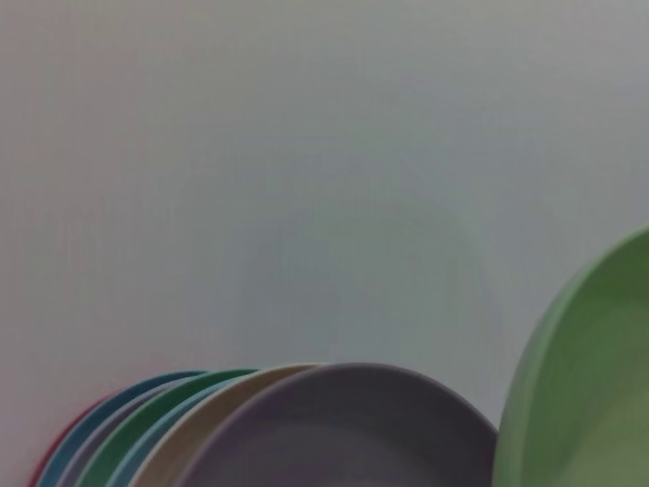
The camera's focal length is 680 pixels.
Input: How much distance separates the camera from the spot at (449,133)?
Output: 18.5 in
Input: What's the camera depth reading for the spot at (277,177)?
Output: 17.2 in
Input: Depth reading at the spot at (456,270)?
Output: 18.4 in
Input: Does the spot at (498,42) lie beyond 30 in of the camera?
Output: No
